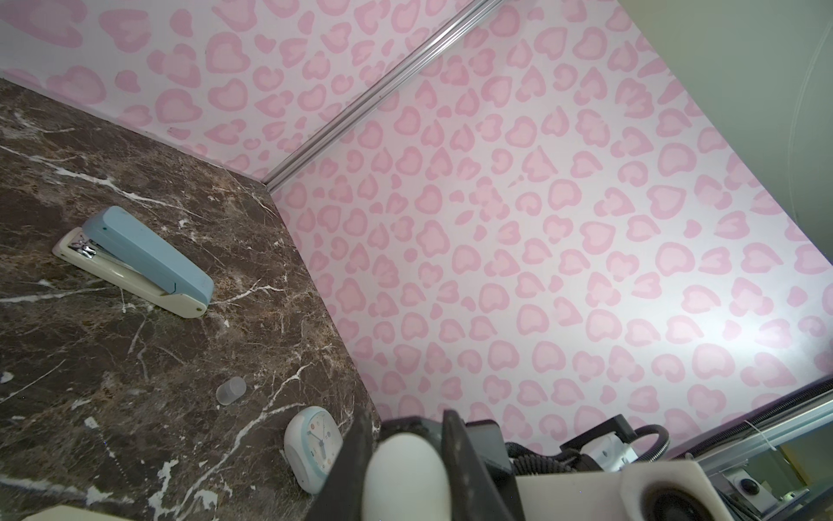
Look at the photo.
In the camera image, with column numbers increasing leftward, does the blue-and-cream stapler have a smaller or larger column number than the gripper?
=> larger
Counting everything to the gripper's right as seen by the camera, is the blue-and-cream stapler one of the things counted?
=> no
